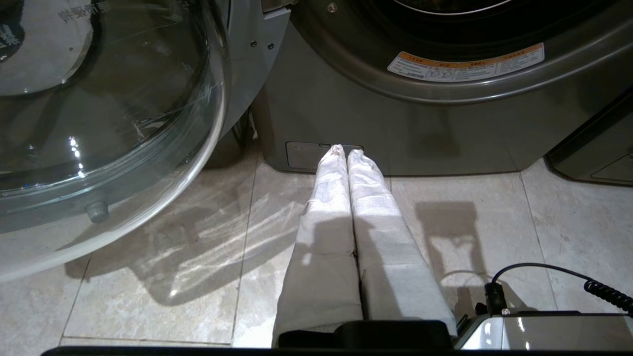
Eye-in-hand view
Quick one: depth of point (331, 100), in cm? Number only.
=> 54.2
What's the depth to point (484, 66), in cm? Number only.
=> 51.2
camera to point (615, 56) distance pls
Give it in cm. Number only.
=> 46.1
Along the viewing direction, how far away is point (239, 331), in cm? Number only.
=> 63.3
Looking at this photo, what's the depth of point (233, 21), in cm? Number only.
=> 30.7
Find the depth of point (447, 129). Give it in cm. Number only.
=> 61.3
How distant is point (447, 129) from point (331, 100), in cm? Number only.
=> 23.9
What depth does the camera see point (450, 231) at, in cm? Number only.
=> 73.4
